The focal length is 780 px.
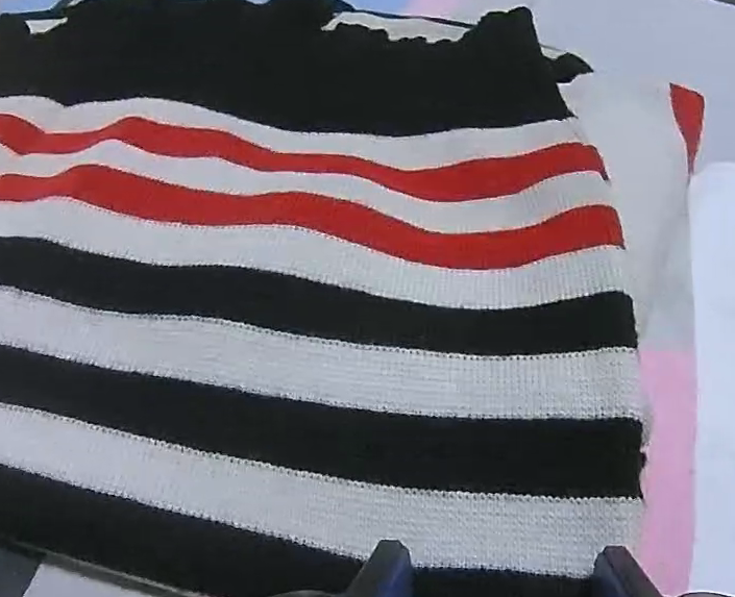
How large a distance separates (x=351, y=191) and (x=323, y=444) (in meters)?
0.092

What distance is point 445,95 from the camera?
0.295 metres

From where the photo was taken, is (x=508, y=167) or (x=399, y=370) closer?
(x=399, y=370)

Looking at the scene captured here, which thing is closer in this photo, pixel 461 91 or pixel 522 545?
pixel 522 545

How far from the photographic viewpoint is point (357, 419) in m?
0.184

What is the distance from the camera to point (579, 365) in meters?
0.186

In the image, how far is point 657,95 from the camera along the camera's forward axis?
298 mm

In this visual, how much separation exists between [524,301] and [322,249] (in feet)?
0.192

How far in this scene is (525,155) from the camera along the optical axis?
254mm

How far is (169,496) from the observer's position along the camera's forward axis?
0.171 m

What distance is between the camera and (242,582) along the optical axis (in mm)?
157

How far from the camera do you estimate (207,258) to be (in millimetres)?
218

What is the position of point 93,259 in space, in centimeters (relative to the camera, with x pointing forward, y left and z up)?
(21.8, 8.0, 1.2)

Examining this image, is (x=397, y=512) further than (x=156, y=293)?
No

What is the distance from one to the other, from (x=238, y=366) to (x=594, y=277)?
0.316ft

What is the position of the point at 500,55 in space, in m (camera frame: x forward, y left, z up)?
(0.313, -0.053, 0.103)

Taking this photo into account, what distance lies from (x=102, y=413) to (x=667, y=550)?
0.141 m

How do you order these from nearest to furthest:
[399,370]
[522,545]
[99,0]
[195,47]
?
1. [522,545]
2. [399,370]
3. [195,47]
4. [99,0]

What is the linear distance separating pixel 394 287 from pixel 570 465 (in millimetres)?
70

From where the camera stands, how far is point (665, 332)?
8.63 inches

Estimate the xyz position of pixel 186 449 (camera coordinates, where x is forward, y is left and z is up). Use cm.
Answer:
(17.9, 4.4, -3.5)

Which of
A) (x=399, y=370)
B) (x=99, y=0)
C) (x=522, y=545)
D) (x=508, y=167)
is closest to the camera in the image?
(x=522, y=545)

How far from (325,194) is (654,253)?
0.351 ft
